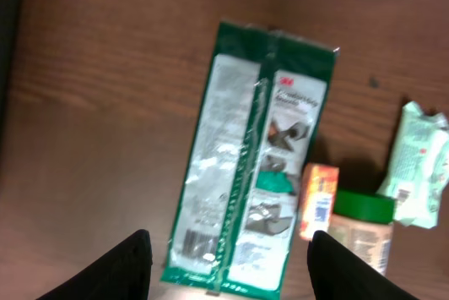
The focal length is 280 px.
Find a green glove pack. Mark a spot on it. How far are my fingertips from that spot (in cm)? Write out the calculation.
Where the fingertips would meet: pixel (225, 245), depth ≈ 9.5 cm
Green glove pack: pixel (270, 68), depth ≈ 30.5 cm
Forward = object depth - fingertip depth = 30.5 - 9.5 = 21.0 cm
Right of the fingertips ≈ 4.8 cm
Down from the fingertips ≈ -12.2 cm
Total distance = √(forward² + right² + down²) = √(21.0² + 4.8² + (-12.2)²) = 24.8 cm
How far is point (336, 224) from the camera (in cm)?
27.3
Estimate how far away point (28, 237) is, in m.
0.306
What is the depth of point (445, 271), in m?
0.334
